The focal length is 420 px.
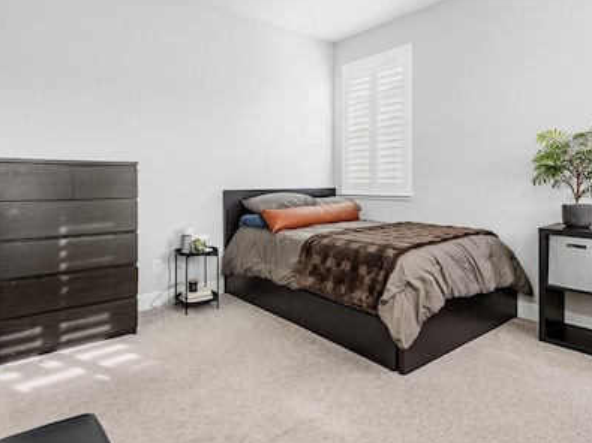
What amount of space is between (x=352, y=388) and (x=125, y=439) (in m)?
1.15

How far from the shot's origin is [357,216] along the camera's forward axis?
4.48 meters

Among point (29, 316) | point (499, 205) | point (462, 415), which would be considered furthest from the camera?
point (499, 205)

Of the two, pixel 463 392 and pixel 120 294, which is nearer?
pixel 463 392

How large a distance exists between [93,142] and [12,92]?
2.08ft

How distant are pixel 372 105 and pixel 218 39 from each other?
1.75 meters

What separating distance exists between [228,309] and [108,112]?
1924 mm

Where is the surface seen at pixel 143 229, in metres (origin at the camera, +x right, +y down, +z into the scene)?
(-1.30, 0.06, 3.55)

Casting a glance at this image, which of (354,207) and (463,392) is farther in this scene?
(354,207)

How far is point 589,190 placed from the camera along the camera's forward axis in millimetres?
2974

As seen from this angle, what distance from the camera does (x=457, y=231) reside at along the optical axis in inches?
134

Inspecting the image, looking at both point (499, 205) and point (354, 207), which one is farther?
point (354, 207)

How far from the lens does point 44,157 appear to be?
301 centimetres

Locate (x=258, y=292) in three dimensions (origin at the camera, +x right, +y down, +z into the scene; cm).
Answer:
(-34, 61, 377)

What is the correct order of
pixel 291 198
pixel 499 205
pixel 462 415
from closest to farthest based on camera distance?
1. pixel 462 415
2. pixel 499 205
3. pixel 291 198

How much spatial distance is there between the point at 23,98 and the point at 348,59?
10.8 ft

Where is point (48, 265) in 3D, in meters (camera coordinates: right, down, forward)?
(-1.60, 0.28, 2.71)

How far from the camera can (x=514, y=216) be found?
3.43m

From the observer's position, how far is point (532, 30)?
3.19m

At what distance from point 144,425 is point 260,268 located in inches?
68.7

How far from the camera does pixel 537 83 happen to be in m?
3.22

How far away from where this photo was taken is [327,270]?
295cm

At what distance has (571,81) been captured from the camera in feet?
10.0
